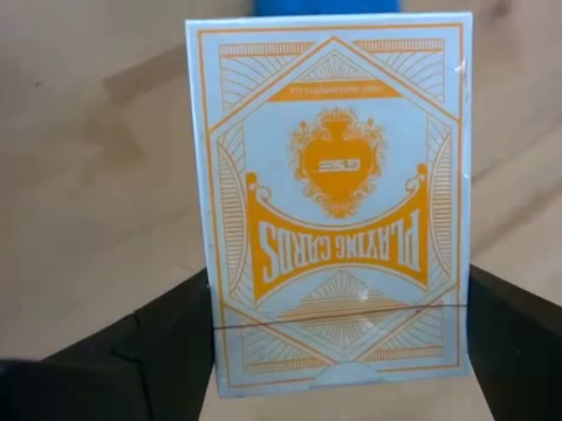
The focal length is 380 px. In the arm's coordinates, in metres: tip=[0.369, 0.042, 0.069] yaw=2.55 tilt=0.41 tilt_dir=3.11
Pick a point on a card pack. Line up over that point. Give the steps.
Card pack: pixel (330, 200)
Going straight down, the gripper lands at: (340, 280)
Error right in the picture ≈ -0.009 m
Error up in the picture ≈ 0.024 m
Picture right, in the arm's axes = (cos(yaw), sin(yaw)) = (cos(2.55), sin(2.55)) = (-0.830, 0.558)
Picture up, in the arm's axes = (-sin(yaw), cos(yaw)) = (-0.558, -0.830)
Move = error right × picture right + error up × picture up = -0.009 × (-0.830, 0.558) + 0.024 × (-0.558, -0.830) = (-0.006, -0.025) m
New position = tip + move = (0.369, 0.042) + (-0.006, -0.025) = (0.363, 0.017) m
Length of the move = √((-0.006)² + (-0.025)²) = 0.026 m
Already lined up (within 0.02 m)? 0.026 ≥ 0.02, so no
